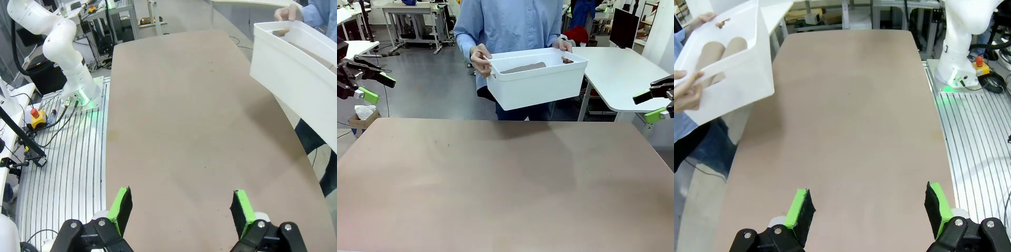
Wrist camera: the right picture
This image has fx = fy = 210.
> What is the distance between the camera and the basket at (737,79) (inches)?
15.7 in
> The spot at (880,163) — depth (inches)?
20.4 in
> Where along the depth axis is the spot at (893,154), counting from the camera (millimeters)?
530 mm
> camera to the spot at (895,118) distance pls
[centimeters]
60.0 cm
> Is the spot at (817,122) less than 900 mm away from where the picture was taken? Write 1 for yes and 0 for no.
1
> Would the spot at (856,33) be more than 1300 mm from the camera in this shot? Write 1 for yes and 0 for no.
0
